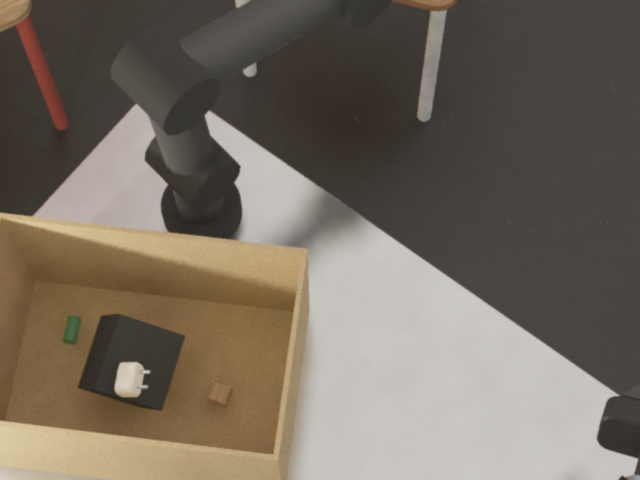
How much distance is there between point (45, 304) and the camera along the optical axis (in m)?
1.881

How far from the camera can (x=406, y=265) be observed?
1.903 meters

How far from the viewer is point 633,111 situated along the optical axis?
2.916 metres

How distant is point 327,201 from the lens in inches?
76.37

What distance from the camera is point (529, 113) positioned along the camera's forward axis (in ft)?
9.564

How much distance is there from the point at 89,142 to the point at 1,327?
3.891 feet

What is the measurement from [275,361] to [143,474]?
234 millimetres

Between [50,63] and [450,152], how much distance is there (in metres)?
0.867

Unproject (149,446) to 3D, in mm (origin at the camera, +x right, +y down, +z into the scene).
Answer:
(-194, 235, 1594)

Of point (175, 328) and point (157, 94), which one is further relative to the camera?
point (175, 328)

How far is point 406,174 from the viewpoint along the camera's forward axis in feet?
9.393

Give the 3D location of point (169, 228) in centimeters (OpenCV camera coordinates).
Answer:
(-20.4, -1.6, 189.1)

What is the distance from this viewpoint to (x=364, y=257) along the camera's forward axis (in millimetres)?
1908

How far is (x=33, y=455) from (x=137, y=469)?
0.129m

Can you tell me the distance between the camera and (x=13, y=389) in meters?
1.836

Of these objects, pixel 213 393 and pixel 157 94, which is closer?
pixel 157 94

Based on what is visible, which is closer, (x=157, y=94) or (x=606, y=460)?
(x=157, y=94)
